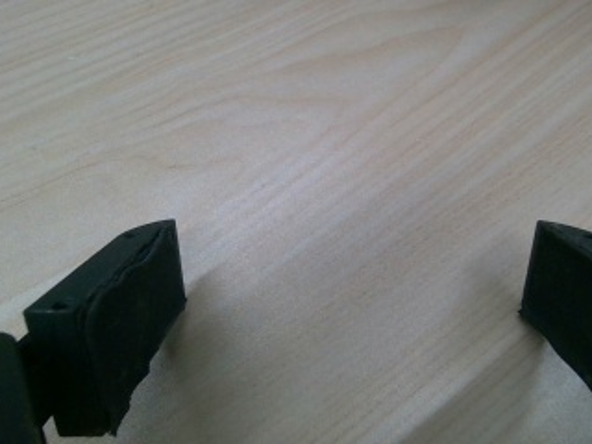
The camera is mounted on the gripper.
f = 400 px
Query: Estimate how far the spot at pixel <520, 100> lies from the spot at pixel <524, 47> in the physical scene.
Result: The straight-line distance between the spot at pixel <524, 47> and the spot at pixel <520, 100> is 27 mm.
Query: Tell me the distance from the camera to the spot at pixel <367, 26>.
Result: The camera's distance to the spot at pixel <367, 26> comes out to 146 mm.
Query: Looking at this photo, what's the depth of the spot at pixel <43, 387>?
Result: From where the picture was taken, the spot at pixel <43, 387> is about 63 mm away.
